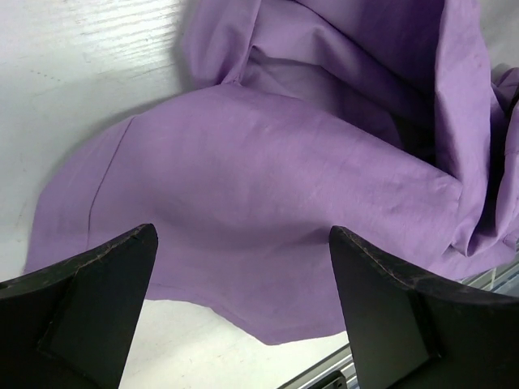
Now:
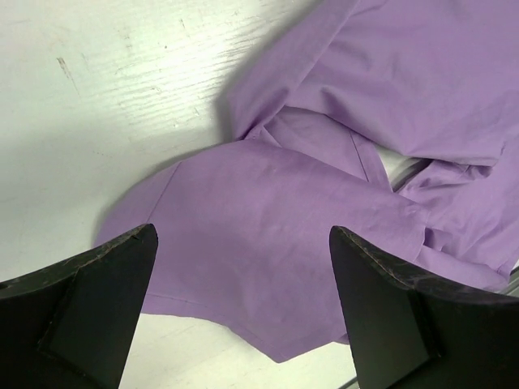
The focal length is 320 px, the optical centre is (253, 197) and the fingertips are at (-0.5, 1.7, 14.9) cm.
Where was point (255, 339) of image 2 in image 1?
[242, 323]
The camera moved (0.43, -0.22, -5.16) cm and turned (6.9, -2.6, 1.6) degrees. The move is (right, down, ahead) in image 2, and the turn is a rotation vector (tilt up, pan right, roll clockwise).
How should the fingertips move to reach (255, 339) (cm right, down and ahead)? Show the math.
In image 1: (242, 323)
Lens distortion: small
Without the rotation = (242, 323) rotated by (-6.9, 2.6, -1.6) degrees = (261, 370)
Shift in y = 370 - 339 = 31 px
Pixels from centre = 370 - 197 = 173 px
Depth = (focal length * move down - pixels from centre * move ahead) / shift = (320 * (-0.22) - 173 * (-5.16)) / 31 = (-70.4 - (-892.68)) / 31 = 822.28 / 31 = 26.5 cm
Right of the camera ~ 0.1 cm
Down from the camera ~ 11.9 cm
From the fingertips = (right, down, depth) - fingertips = (0.1, 11.9, 26.5) - (-0.5, 1.7, 14.9) = (0.6, 10.2, 11.6) cm
Would closing now pinch that exact spot? no
